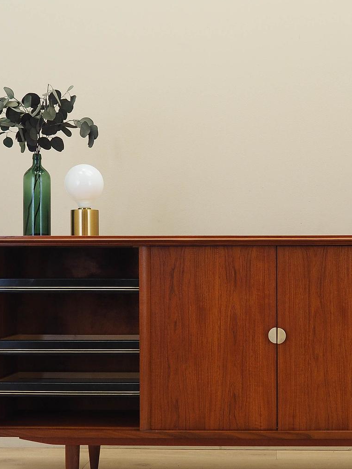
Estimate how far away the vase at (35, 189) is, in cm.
294.5
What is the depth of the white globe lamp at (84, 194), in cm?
304.2
